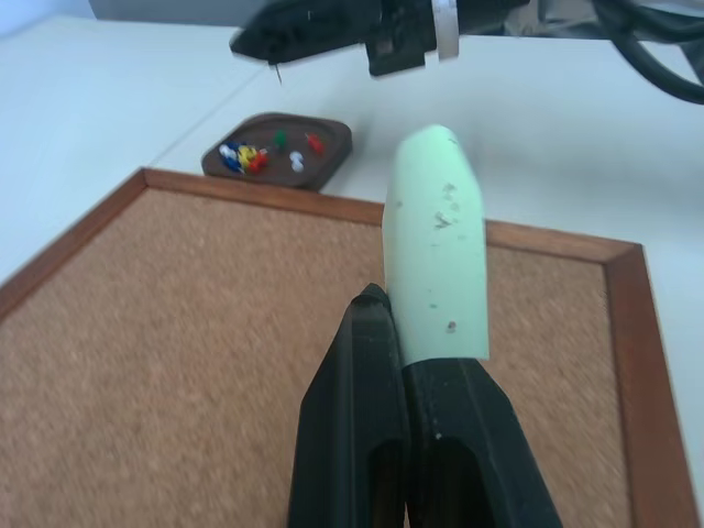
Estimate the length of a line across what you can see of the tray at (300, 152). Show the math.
True span: about 9.0 cm
Endpoints: (222, 141), (345, 159)
Span in the image = sqrt((345 - 222)^2 + (159 - 141)^2) = 124 px
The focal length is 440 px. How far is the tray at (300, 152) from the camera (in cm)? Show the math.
Depth = focal length * true span / span in the image = 440 * 9.0 / 124 = 31.9 cm
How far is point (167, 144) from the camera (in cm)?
33.1
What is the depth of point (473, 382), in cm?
6.5
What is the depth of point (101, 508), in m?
0.14
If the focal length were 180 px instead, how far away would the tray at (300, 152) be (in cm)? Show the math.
Depth = focal length * true span / span in the image = 180 * 9.0 / 124 = 13.1 cm
